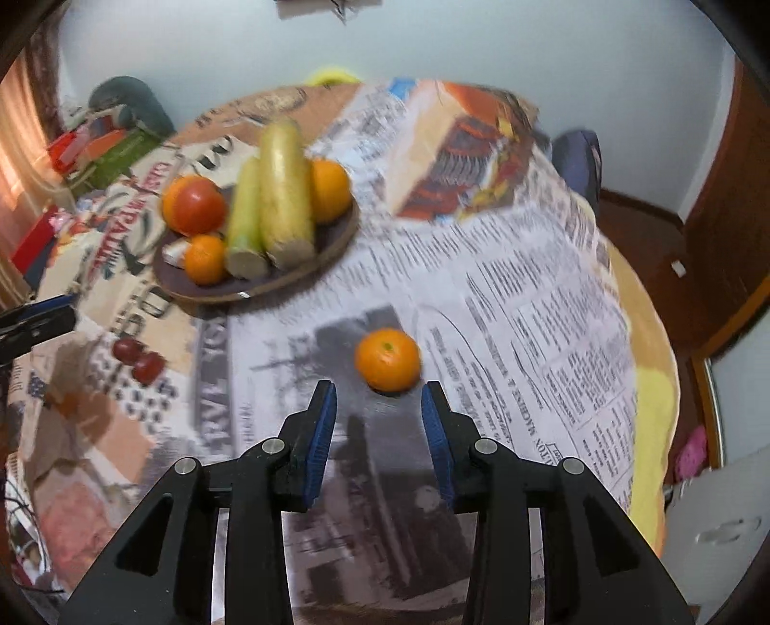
Prompt: Can you confirm whether the small orange at x=386, y=355 is wider than 0.07 meters?
(A) Yes (B) No
Response: (B) No

Prompt: Which way, up or down in the image, would the plate at x=332, y=237 have to slide to end up at the small orange at x=386, y=355?
(A) up (B) down
Response: (B) down

Prompt: The small orange at x=386, y=355 is staying where it is; to get the plate at x=332, y=237 there, must it go farther from the camera or closer to it?
(A) closer (B) farther
Response: (A) closer

